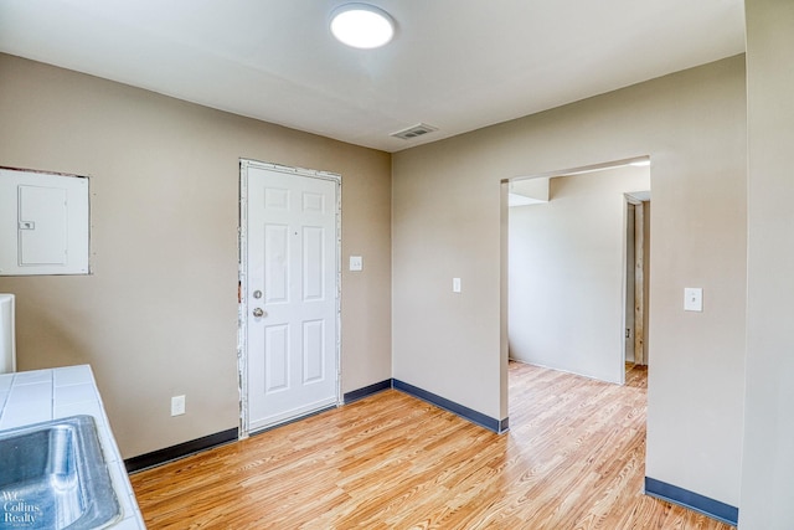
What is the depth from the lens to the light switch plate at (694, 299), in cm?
197.5
